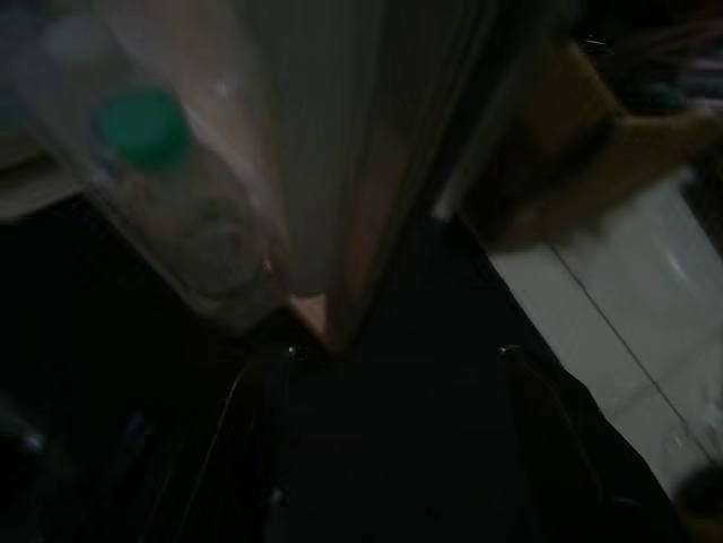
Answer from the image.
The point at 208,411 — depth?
0.08 m
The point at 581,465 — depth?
0.07 m
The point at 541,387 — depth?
0.09 m
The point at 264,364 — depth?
0.09 m
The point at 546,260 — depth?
0.44 m
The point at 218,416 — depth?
0.08 m
